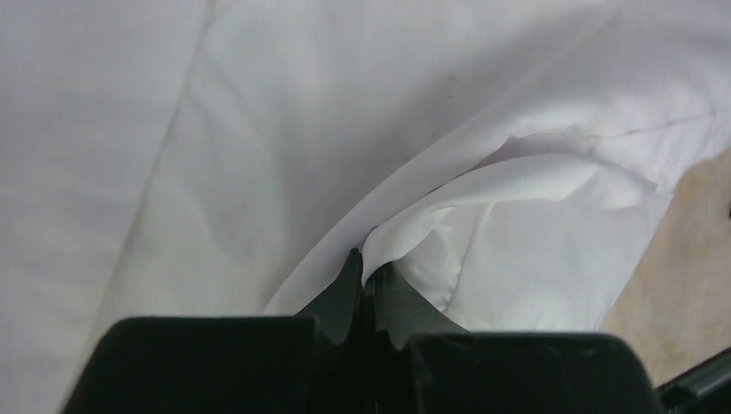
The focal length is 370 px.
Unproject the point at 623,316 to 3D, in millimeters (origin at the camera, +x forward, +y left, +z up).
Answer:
(324, -222, -96)

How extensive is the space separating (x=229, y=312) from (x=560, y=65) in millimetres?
235

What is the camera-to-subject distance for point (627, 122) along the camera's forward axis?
23.2cm

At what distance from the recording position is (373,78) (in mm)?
189

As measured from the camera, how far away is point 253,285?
0.193 m

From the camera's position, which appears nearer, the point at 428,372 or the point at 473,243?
the point at 428,372

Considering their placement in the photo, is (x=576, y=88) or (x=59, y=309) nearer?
(x=59, y=309)

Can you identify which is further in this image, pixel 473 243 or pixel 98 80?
pixel 473 243

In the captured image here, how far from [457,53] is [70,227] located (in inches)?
7.95

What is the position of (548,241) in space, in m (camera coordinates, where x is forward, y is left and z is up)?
(0.233, -0.111, -0.022)

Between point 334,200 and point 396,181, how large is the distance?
38 mm

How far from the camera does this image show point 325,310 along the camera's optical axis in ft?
0.277

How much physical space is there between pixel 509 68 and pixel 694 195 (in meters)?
0.249

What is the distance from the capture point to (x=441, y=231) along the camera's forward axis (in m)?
0.200

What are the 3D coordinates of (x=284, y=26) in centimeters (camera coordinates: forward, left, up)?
(16.6, 3.9, 8.1)

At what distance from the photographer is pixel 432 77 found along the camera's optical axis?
0.655 ft

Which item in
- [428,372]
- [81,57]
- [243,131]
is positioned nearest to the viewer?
[428,372]

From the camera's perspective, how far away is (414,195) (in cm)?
18.1

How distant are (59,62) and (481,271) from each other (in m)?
0.218

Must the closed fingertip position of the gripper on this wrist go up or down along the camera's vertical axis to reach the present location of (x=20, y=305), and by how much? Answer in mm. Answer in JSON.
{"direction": "down", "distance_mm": 21}

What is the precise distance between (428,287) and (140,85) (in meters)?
0.163

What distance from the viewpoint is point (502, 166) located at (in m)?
0.201

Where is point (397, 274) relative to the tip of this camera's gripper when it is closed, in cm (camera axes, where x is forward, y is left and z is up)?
(-3.7, -0.8, -0.1)

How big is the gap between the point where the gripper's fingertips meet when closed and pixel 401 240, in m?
0.023

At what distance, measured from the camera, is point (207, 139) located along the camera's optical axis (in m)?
0.169

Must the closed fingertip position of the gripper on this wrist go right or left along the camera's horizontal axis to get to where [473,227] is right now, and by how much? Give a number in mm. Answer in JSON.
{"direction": "right", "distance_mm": 58}

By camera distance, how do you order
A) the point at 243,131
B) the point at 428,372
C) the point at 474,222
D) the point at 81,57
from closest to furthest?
the point at 428,372 → the point at 81,57 → the point at 243,131 → the point at 474,222
